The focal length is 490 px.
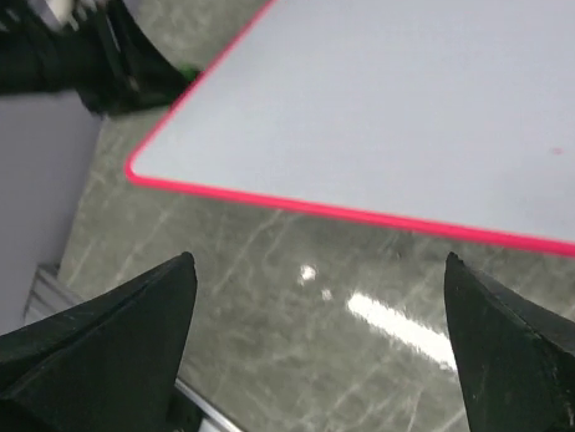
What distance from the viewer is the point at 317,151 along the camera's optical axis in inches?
12.83

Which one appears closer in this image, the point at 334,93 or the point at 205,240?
the point at 334,93

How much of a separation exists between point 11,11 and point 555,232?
16.55 inches

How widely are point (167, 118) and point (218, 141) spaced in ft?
0.228

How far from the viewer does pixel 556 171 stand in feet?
0.824

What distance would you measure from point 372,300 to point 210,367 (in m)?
0.234

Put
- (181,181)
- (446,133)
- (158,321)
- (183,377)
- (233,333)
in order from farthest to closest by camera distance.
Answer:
(183,377) → (233,333) → (181,181) → (446,133) → (158,321)

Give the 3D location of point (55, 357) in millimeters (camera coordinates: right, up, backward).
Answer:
(-37, -23, -81)

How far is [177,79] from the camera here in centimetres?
51.0

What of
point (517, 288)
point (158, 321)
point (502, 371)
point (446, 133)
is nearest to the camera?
point (502, 371)

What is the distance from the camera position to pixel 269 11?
49.6 centimetres

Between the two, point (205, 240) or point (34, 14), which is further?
point (205, 240)

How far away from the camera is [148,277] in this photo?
0.416 feet

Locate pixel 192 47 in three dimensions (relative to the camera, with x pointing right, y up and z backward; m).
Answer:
(-0.127, 0.225, -0.665)

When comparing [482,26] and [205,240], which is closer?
[482,26]

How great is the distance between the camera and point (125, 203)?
719mm

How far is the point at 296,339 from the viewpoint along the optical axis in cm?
53.6

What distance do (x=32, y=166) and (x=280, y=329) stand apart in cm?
45.8

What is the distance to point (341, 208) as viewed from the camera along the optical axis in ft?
0.930

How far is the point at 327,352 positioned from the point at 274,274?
0.349ft

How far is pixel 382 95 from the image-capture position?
34.5 centimetres

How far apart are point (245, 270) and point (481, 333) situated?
1.602 feet

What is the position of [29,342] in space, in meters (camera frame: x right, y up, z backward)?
(-0.043, -0.021, -0.087)
